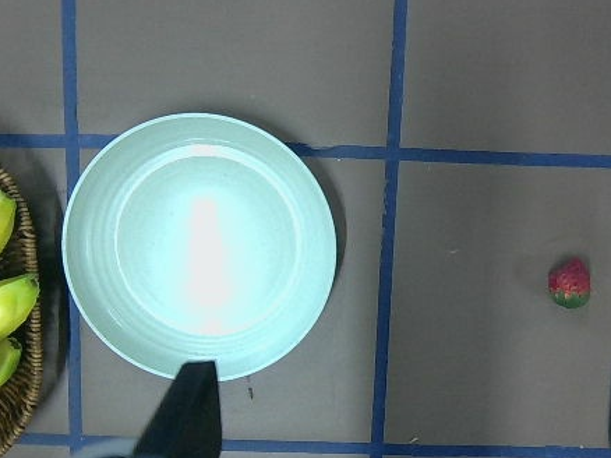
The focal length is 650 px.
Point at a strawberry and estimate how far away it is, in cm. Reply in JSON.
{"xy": [568, 279], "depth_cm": 48.5}
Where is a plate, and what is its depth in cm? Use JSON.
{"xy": [198, 245], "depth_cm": 48.6}
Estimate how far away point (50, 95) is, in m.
0.47
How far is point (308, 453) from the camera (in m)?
0.52
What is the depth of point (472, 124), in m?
0.48
